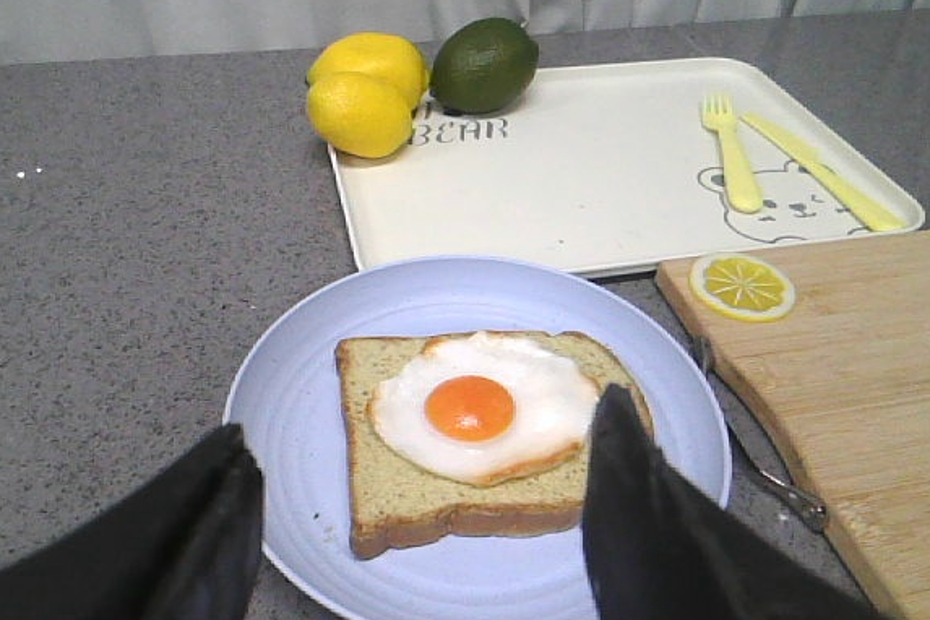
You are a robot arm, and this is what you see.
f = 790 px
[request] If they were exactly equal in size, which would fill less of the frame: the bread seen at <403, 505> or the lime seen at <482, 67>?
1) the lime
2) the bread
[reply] 1
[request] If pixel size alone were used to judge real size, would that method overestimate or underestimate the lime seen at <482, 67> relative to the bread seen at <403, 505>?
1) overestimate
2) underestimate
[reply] 2
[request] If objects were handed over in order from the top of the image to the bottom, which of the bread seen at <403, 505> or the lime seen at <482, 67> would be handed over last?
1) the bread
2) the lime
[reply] 1
